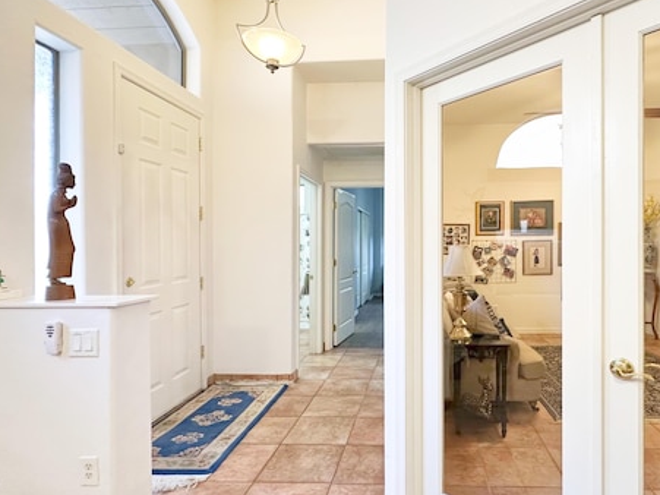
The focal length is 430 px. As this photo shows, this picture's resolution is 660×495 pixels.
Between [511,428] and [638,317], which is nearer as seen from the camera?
[638,317]

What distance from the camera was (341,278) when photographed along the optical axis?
18.8 feet

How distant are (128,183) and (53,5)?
3.59 feet

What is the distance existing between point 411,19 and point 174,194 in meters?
2.43

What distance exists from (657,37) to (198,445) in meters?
3.19

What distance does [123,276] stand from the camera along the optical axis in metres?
3.04

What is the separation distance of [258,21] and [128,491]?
4034 mm

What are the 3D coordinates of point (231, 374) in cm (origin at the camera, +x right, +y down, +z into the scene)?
(-94, 124, 427)

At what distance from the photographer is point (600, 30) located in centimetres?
132

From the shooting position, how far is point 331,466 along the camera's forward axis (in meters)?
2.60

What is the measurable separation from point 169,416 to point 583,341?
10.2 feet

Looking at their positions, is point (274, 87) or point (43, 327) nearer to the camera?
point (43, 327)

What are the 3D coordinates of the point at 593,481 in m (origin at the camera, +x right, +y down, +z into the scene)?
(0.88, 0.77, 1.37)

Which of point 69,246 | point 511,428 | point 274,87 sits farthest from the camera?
point 274,87

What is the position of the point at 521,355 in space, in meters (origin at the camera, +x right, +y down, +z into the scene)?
(0.79, 0.44, 1.72)

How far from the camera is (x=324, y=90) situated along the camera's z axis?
477 cm

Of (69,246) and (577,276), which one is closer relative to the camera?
(577,276)

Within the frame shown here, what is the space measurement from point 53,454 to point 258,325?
235 centimetres

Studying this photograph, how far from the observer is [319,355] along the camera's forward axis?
5319 mm

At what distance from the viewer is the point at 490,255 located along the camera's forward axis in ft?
5.92

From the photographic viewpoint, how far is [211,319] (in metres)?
4.25

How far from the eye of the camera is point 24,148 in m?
2.25

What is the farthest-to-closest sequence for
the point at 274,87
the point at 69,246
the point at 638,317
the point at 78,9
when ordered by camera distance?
the point at 274,87
the point at 78,9
the point at 69,246
the point at 638,317
